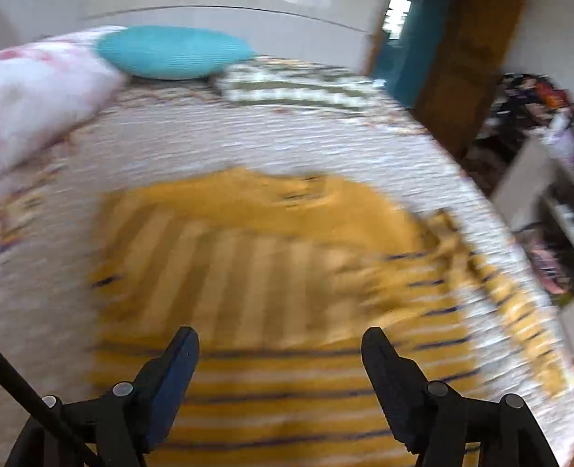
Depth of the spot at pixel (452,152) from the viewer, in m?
2.340 m

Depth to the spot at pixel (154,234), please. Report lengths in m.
0.293 m

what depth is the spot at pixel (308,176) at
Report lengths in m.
0.429 m

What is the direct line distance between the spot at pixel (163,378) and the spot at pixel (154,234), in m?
0.251 m

